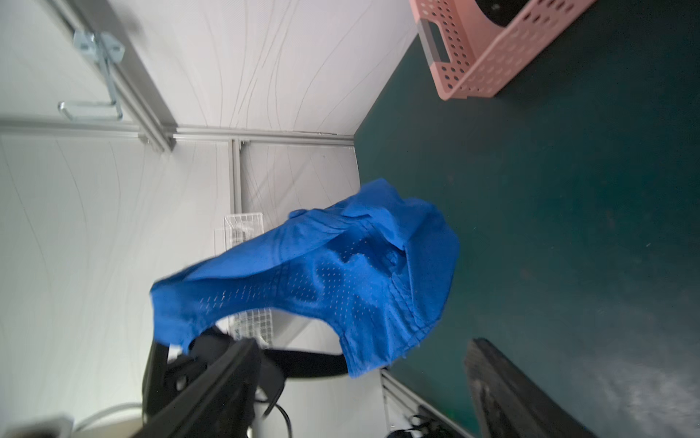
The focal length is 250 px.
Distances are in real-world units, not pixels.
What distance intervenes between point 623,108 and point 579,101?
3.9cm

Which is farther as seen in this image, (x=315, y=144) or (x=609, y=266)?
(x=315, y=144)

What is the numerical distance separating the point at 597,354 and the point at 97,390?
890mm

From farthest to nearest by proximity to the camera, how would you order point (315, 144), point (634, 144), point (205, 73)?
point (315, 144)
point (205, 73)
point (634, 144)

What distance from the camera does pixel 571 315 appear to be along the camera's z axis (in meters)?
0.278

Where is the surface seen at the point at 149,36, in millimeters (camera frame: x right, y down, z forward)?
(-397, -311, 464)

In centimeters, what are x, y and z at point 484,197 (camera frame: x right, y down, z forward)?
(19.3, -2.2, 37.8)

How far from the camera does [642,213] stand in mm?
222

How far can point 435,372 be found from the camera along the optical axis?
0.510 meters

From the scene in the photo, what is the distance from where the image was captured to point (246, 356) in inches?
3.43

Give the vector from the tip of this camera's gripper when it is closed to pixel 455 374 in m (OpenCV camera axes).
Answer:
(0.178, 0.229, 0.361)

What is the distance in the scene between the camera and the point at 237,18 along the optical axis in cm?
46.4

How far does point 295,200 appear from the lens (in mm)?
792

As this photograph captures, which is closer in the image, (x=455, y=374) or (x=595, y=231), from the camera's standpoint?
(x=595, y=231)

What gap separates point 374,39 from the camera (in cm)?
56.1

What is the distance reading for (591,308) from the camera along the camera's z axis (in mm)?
260

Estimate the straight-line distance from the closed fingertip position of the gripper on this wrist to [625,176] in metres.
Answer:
0.297

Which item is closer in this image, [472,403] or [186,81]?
[472,403]

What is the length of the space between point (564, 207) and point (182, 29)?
67.6 centimetres

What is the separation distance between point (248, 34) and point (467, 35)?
41.7cm

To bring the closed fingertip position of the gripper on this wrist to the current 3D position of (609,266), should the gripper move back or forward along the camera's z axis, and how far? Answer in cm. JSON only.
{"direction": "forward", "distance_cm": 15.0}

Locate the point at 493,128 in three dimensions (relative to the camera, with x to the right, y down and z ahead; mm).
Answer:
(195, -114, 357)

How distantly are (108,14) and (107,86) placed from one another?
10.8 cm

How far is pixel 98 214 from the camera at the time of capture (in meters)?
0.600

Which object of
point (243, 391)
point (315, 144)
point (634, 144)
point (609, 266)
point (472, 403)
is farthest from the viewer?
point (315, 144)

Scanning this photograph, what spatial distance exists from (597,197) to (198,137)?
870 millimetres

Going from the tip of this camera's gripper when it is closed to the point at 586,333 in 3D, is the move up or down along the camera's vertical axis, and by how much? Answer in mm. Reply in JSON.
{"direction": "down", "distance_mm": 71}
